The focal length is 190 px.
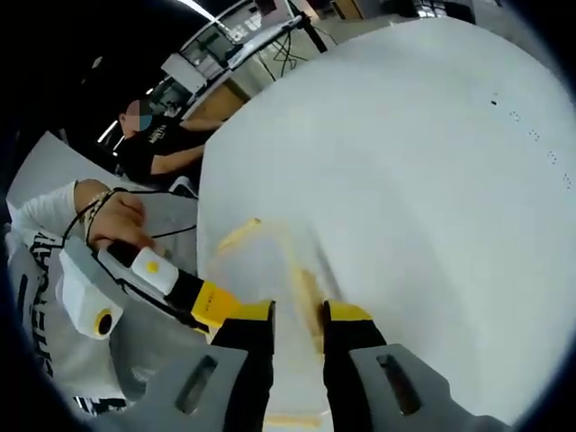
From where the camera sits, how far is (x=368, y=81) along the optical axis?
272 mm

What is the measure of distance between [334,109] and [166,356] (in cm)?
52.5

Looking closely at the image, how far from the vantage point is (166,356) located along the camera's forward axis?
206mm

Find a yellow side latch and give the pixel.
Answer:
[309, 292]

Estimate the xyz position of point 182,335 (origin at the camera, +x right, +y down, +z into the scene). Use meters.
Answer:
(-0.211, 0.218, 0.260)

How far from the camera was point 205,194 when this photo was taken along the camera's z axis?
16.48 inches

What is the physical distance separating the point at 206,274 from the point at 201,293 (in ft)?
0.799

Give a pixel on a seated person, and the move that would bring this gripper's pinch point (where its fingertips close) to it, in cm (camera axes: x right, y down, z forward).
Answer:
[153,139], offset (-78.0, -48.3, 62.8)

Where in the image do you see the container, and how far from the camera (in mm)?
(256, 270), 247 mm

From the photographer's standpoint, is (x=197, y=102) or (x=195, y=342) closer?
(x=195, y=342)

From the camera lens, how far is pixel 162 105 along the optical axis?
2.052m

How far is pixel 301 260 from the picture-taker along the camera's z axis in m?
0.217

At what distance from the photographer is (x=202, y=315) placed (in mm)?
88

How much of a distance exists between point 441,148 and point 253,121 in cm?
42.1

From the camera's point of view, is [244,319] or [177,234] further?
[177,234]

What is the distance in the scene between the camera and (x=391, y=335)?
13.6cm

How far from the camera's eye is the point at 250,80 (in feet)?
5.460

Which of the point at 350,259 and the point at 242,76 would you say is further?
the point at 242,76

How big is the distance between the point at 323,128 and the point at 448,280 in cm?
27.3

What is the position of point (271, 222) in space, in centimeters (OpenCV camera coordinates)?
(-3.3, 0.6, 26.5)
